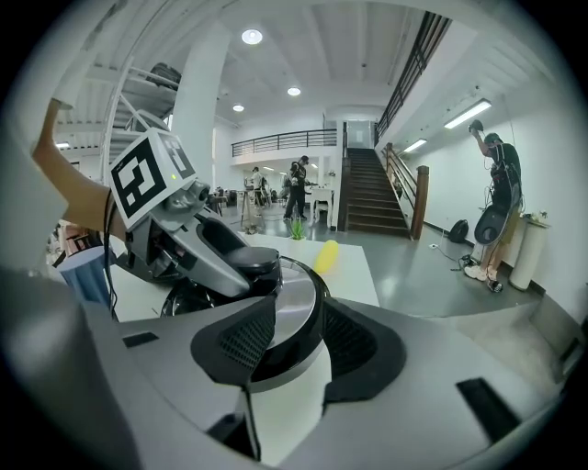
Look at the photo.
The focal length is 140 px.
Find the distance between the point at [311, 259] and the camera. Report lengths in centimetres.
42.2 centimetres.

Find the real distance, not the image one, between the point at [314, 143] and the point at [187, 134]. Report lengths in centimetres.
655.7 centimetres.

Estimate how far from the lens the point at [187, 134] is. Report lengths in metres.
0.698 metres.

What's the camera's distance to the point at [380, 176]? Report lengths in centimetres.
356.0 centimetres.

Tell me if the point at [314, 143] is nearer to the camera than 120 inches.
No.

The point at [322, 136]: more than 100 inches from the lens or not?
Yes.

